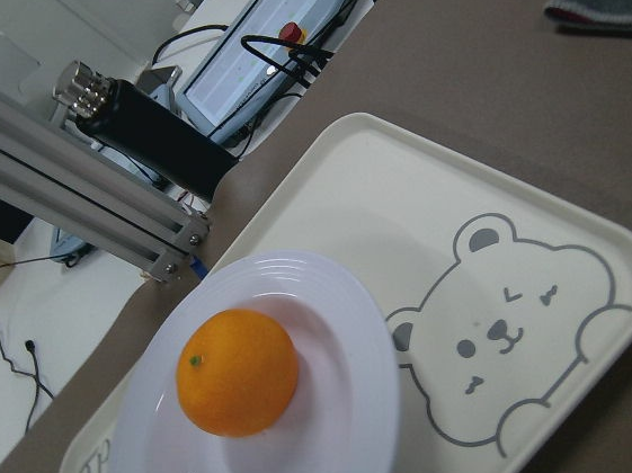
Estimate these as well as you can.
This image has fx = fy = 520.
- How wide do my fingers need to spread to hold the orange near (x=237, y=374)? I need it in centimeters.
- 6.7cm
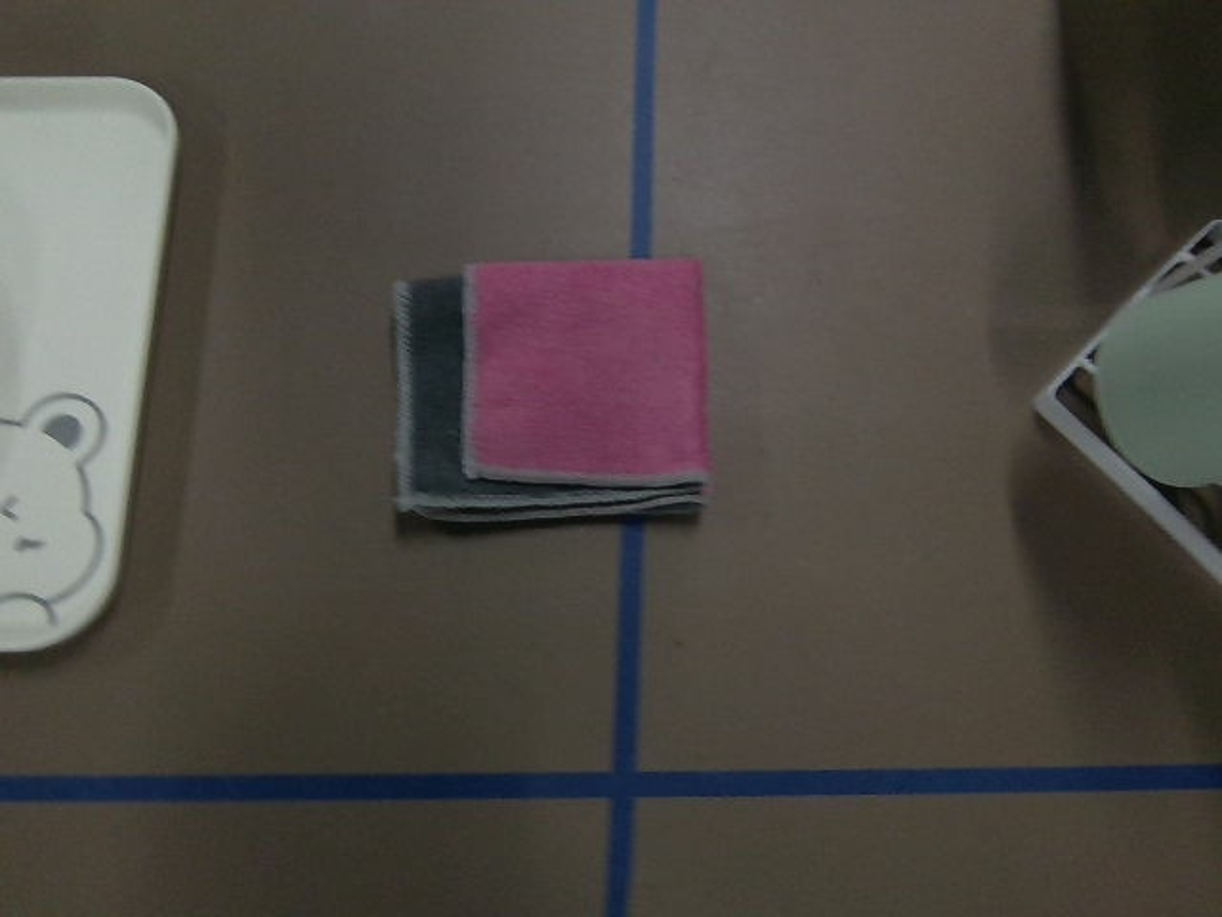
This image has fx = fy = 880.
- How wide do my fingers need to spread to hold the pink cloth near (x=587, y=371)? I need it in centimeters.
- 10.4cm
